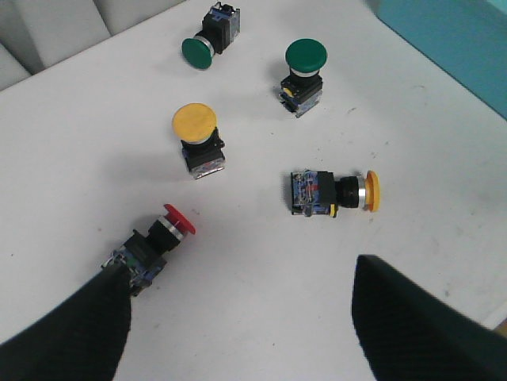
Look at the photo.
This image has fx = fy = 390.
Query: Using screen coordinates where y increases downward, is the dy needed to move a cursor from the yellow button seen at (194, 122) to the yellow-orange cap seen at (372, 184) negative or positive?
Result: Positive
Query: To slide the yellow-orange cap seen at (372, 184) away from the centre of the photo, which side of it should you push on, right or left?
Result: Left
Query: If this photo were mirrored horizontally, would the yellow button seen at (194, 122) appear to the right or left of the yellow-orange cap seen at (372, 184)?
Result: Right
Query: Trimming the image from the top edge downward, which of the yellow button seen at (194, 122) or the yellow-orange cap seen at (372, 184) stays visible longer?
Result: The yellow-orange cap
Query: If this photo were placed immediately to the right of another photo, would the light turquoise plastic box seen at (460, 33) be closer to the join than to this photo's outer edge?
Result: No
